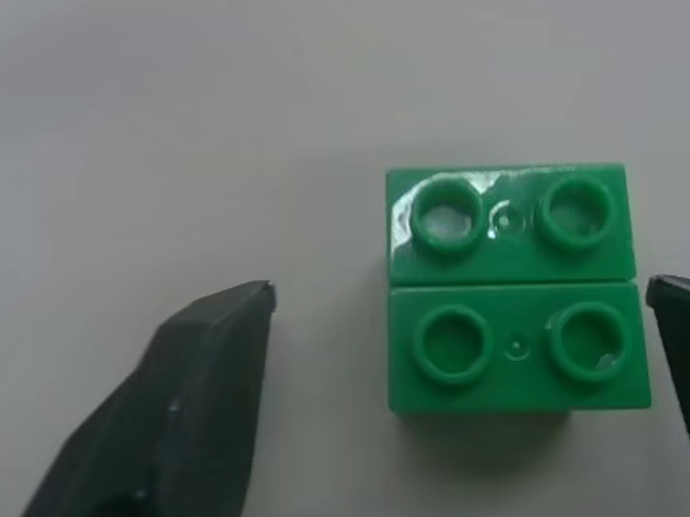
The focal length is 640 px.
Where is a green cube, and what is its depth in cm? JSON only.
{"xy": [513, 314], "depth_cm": 8.5}
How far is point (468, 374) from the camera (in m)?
0.081
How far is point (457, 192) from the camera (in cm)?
9.0
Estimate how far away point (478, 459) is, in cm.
9.5
